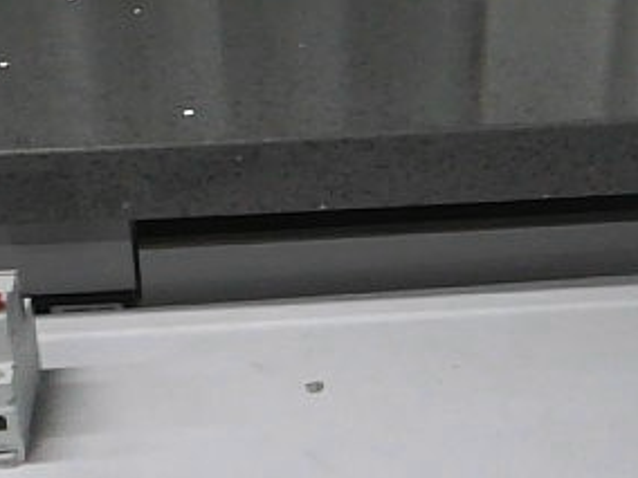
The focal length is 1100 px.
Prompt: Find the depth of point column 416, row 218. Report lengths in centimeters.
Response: Roughly 61.5 cm.

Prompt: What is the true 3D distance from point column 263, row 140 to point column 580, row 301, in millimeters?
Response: Roughly 189 mm.

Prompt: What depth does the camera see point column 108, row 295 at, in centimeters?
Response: Roughly 58.5 cm.

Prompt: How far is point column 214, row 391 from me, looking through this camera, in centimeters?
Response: Roughly 51.1 cm.

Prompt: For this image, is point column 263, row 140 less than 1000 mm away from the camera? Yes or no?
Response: Yes.

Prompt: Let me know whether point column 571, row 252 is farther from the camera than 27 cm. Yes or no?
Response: Yes.

